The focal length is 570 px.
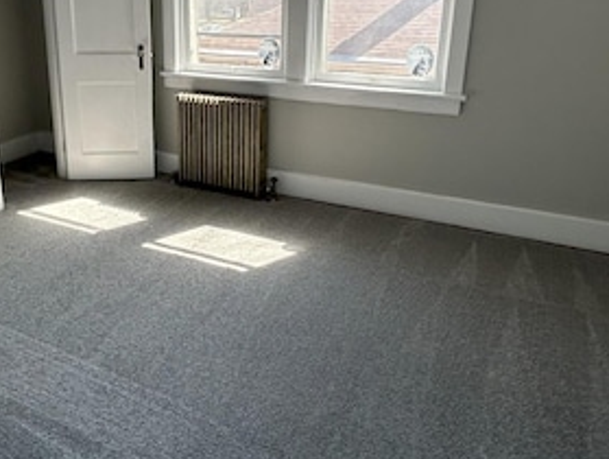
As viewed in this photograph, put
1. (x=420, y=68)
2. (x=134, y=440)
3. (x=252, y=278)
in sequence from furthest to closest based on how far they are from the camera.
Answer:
(x=420, y=68) > (x=252, y=278) > (x=134, y=440)

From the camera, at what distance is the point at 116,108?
12.2ft

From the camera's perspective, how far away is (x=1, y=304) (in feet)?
8.03

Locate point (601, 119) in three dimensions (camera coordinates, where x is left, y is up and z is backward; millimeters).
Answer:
(-1453, 589, -3108)

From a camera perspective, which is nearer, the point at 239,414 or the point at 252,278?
the point at 239,414

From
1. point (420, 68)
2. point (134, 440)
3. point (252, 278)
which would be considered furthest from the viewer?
point (420, 68)

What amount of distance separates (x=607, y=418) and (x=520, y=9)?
1.92m

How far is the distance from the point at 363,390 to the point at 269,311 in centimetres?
56

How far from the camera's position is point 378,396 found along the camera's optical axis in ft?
7.21

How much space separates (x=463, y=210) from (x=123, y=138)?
2.26 metres

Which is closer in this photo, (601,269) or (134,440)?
(134,440)

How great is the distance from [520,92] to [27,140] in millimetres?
3644

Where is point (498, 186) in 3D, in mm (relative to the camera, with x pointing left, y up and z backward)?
(-1046, 272, -3414)

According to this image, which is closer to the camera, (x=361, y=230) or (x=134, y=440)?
(x=134, y=440)

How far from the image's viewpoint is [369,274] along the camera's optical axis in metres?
2.97

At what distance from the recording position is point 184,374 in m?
2.18

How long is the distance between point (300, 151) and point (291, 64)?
0.57 meters

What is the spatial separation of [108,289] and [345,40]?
203 centimetres

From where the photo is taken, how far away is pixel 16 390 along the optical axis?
2.00 meters

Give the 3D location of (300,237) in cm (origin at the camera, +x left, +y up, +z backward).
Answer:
(5, -2, -330)

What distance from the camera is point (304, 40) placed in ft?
11.2

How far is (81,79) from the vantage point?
3.57 m

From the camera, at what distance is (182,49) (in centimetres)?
374
